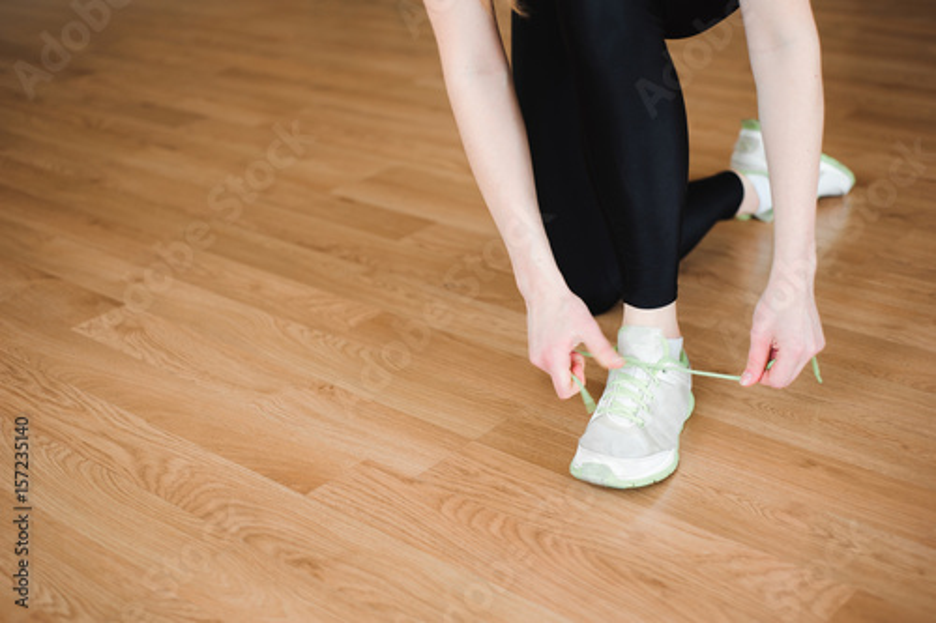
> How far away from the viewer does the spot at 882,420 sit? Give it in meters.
It's about 1.547 meters away.
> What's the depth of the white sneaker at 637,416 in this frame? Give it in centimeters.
That's 149.3 centimeters.
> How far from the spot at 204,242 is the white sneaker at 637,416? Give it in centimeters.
It's about 73.5 centimeters.
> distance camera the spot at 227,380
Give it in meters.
1.670 meters.
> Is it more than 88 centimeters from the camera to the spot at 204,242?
Yes.
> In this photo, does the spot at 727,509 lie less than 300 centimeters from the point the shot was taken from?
Yes.
